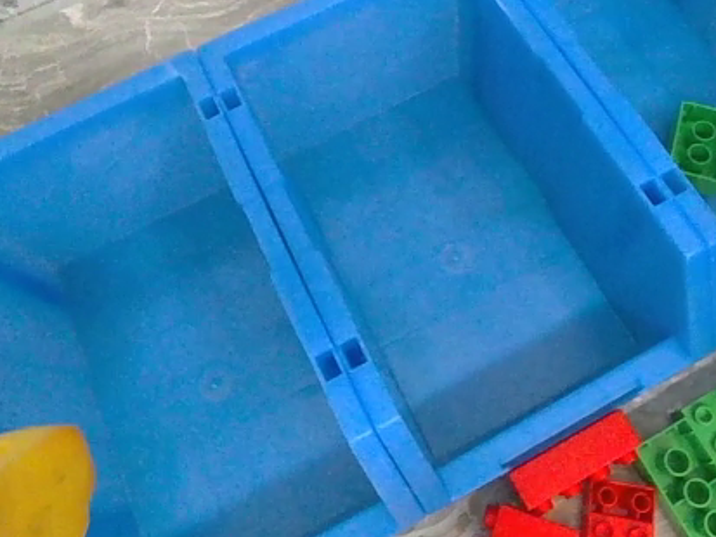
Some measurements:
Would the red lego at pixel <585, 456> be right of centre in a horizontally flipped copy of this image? No
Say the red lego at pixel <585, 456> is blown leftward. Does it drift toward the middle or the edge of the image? The middle
